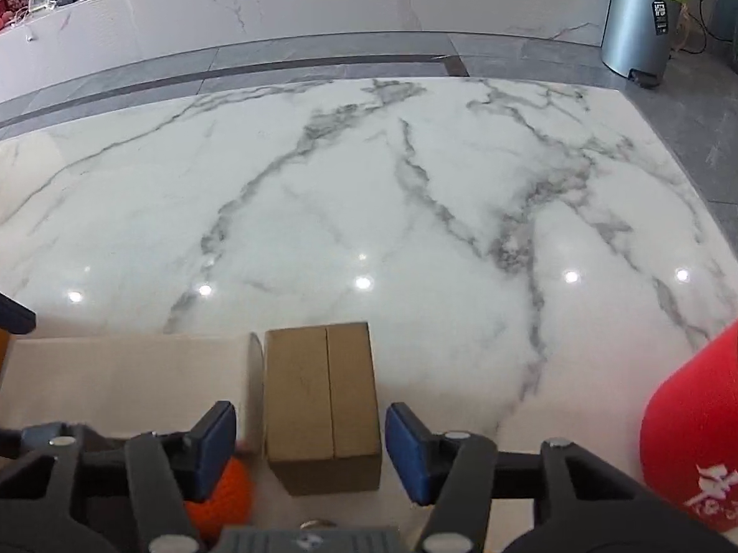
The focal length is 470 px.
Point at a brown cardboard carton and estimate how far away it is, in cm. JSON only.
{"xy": [321, 411], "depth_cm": 16.7}
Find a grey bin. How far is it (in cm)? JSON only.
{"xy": [639, 35], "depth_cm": 101.2}
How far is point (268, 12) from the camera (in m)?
1.329
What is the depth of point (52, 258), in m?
0.317
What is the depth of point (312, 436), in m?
0.162
